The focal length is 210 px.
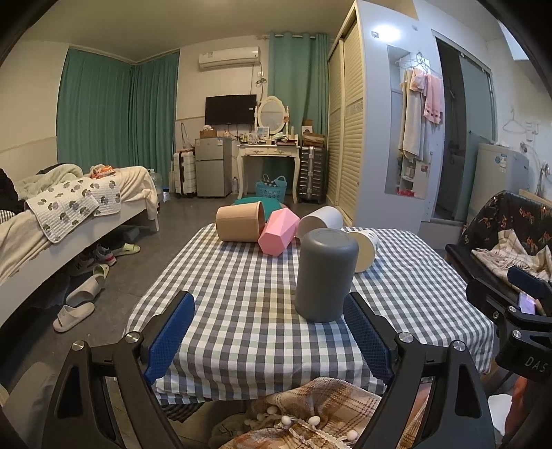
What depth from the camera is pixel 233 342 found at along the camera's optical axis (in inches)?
8.30

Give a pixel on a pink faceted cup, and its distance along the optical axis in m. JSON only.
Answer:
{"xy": [278, 232], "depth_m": 0.380}

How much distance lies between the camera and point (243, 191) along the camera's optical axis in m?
2.73

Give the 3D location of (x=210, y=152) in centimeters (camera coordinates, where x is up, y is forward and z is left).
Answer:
(107.3, 250.5, 73.8)

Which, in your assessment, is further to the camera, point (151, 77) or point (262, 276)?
point (151, 77)

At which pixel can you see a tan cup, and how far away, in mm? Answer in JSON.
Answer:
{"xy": [240, 221], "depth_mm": 402}

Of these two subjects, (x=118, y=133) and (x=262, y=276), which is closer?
(x=262, y=276)

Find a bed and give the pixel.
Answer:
(52,224)

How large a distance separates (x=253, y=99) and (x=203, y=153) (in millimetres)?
1018

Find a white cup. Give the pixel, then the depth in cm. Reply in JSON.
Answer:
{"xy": [320, 220], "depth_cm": 39.2}

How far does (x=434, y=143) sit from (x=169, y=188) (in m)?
3.39

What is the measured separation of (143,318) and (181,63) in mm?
3687

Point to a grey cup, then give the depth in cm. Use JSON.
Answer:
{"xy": [326, 274], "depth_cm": 21.8}

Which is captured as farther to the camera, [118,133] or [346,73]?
[118,133]

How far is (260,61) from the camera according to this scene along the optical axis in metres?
2.23

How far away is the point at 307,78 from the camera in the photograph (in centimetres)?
226.8

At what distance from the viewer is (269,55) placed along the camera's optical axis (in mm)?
2163

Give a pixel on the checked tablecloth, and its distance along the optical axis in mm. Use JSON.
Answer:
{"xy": [242, 293], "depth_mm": 293}

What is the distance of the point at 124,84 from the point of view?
2.19 metres

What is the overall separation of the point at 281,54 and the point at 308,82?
0.59 meters

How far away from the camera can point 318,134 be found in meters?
2.34

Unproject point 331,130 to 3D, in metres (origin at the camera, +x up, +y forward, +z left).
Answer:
(1.327, 2.348, -0.783)

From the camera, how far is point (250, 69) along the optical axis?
2303 millimetres
